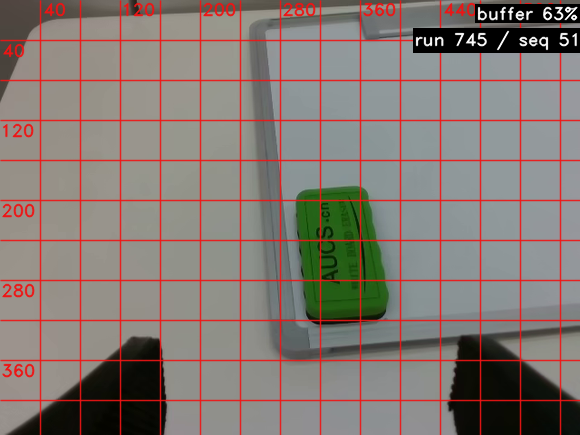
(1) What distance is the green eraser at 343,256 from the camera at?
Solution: 40.1 centimeters
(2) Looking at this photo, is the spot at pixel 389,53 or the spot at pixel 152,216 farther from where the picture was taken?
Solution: the spot at pixel 389,53
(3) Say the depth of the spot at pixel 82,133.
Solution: 51.3 centimeters
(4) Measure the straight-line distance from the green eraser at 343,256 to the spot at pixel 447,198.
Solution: 12.1 centimeters
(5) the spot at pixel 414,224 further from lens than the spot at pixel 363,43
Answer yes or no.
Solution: no
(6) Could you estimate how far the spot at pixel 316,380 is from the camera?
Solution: 37.1 centimeters
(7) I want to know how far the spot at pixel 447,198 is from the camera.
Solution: 46.4 centimeters
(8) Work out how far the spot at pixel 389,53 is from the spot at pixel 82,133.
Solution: 31.9 centimeters
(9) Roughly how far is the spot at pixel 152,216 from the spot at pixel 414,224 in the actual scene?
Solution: 21.5 centimeters
